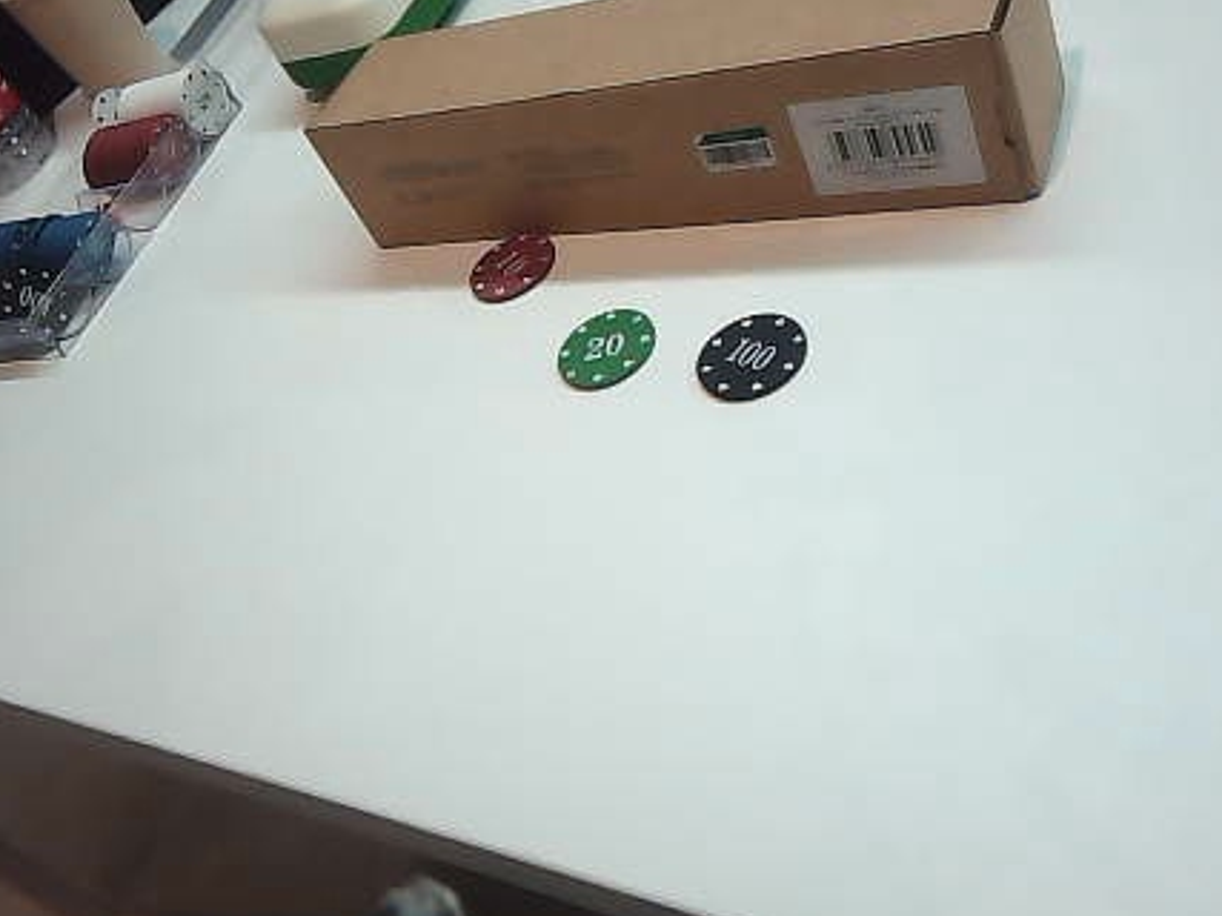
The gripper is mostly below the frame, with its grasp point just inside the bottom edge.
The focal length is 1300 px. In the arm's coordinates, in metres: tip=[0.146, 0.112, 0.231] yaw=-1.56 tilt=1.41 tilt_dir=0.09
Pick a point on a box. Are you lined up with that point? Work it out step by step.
Box: pixel (871, 78)
Spot straight below the gripper: below the image
Error right in the image ≈ 0.052 m
Error up in the image ≈ 0.341 m
Image right, in the arm's axes = (cos(yaw), sin(yaw)) = (cos(-1.56), sin(-1.56)) = (0.011, -1.000)
Image up, in the arm's axes = (-sin(yaw), cos(yaw)) = (1.000, 0.011)
Move = error right × image right + error up × image up = 0.052 × (0.011, -1.000) + 0.341 × (1.000, 0.011) = (0.342, -0.048) m
New position = tip + move = (0.146, 0.112) + (0.342, -0.048) = (0.488, 0.064) m
Distance to move = √(0.342² + (-0.048)²) = 0.345 m
Lined up (within 0.02 m)? 0.345 ≥ 0.02, so no
